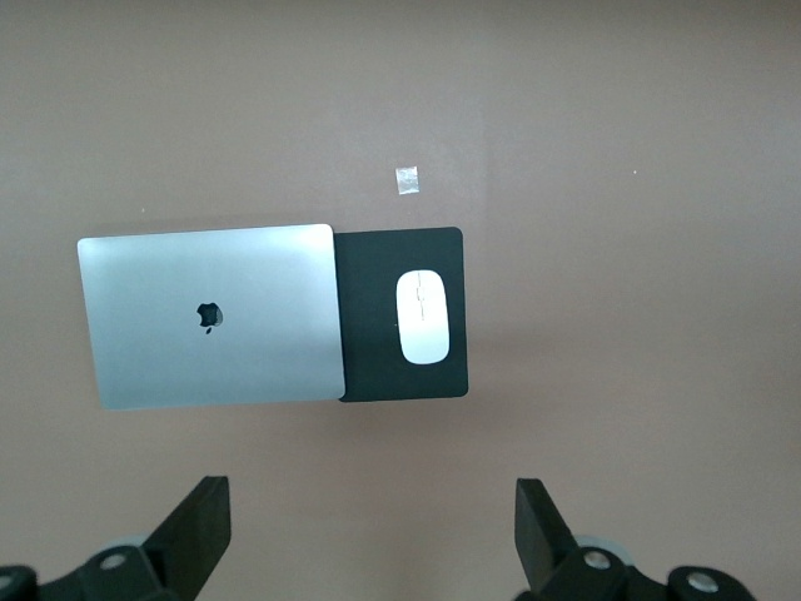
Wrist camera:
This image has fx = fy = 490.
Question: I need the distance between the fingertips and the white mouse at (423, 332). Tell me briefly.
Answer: Approximately 425 mm.

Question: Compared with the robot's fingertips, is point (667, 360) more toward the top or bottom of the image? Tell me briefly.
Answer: Point (667, 360) is closer to the top edge than the robot's fingertips.

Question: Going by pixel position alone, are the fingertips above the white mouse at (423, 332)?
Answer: No.

